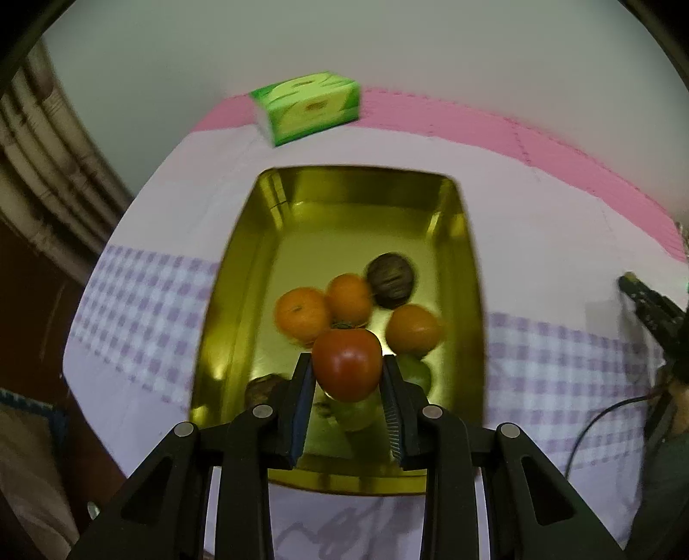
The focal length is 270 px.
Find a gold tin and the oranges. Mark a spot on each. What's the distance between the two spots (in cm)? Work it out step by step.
Gold tin: at (241, 276), depth ≈ 19.9 cm
Oranges: at (302, 312), depth ≈ 17.1 cm
Gap in the image plane ≈ 6.0 cm
Depth gap = 19.9 − 17.1 = 2.8 cm
Distance = √(gap in the image plane² + depth gap²) = √(6.0² + 2.8²) = 6.6 cm
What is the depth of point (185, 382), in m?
0.18
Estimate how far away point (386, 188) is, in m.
0.22
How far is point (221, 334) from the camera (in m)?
0.17
